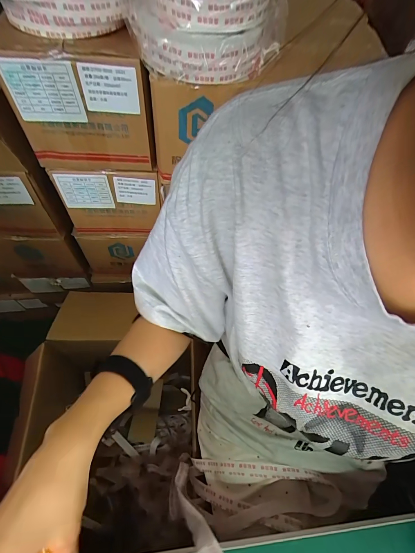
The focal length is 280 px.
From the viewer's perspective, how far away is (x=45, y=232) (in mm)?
692

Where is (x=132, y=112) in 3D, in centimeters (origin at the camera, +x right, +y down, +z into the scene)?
(-11.7, -25.1, 49.1)

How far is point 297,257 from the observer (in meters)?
0.202

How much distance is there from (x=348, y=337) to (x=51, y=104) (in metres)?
0.525

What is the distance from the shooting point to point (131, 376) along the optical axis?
0.917 feet

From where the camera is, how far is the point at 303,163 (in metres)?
0.173

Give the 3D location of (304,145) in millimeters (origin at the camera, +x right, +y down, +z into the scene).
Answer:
(55, -71, 170)

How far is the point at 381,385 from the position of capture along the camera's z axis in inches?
8.88

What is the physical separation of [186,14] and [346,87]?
0.330 m

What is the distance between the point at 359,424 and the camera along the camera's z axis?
0.789ft

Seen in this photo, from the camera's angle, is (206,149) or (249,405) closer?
(206,149)

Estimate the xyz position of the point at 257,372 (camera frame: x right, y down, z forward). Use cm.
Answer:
(5.1, 10.0, 27.3)

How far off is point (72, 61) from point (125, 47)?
76 mm

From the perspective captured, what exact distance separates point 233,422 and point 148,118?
1.709 ft

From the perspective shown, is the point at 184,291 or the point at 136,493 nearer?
the point at 184,291

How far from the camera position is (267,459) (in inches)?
15.74

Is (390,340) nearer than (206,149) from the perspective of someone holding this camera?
No

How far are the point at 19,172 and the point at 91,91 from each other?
227mm

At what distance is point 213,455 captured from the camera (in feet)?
1.424

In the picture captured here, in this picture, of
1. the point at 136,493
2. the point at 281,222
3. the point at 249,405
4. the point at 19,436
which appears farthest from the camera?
the point at 136,493

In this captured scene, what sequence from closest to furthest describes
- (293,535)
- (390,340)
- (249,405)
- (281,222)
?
1. (281,222)
2. (390,340)
3. (293,535)
4. (249,405)

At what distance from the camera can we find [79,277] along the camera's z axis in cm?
84.7

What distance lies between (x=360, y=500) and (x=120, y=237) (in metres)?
0.717
